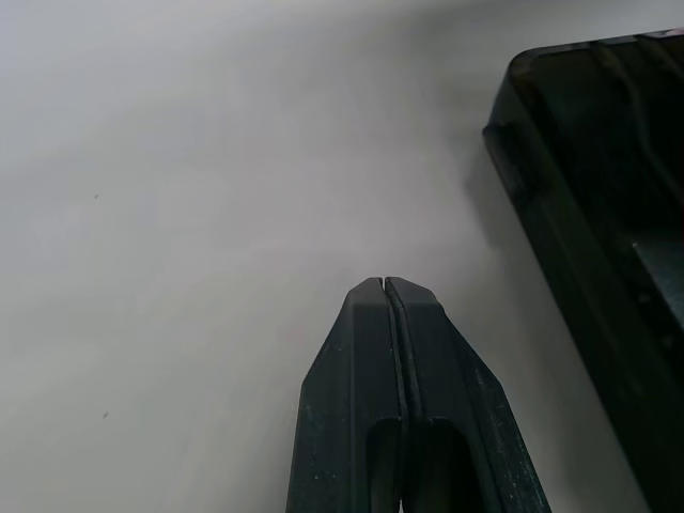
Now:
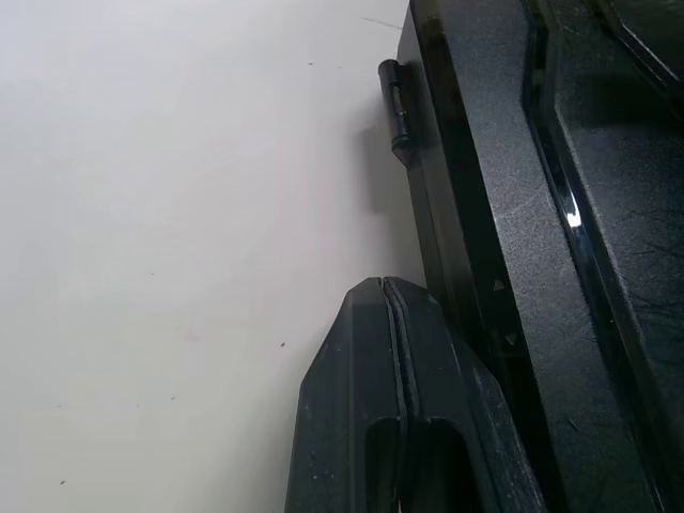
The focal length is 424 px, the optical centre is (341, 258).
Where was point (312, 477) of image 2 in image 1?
on the gripper
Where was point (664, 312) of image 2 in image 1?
out of view
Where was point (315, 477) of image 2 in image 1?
on the gripper
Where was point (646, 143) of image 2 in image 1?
out of view
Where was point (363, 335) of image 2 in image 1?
on the gripper
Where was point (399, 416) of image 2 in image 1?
on the gripper
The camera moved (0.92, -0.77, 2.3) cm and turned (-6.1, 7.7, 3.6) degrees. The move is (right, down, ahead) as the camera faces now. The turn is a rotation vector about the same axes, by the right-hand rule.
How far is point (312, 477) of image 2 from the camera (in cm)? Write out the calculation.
Match in image 1: it moves with the camera, so can't triangulate
Depth by eye ≈ 5.3 cm
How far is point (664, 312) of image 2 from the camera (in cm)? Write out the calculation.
Match in image 1: out of view, so can't triangulate
Depth by eye ≈ 7.1 cm
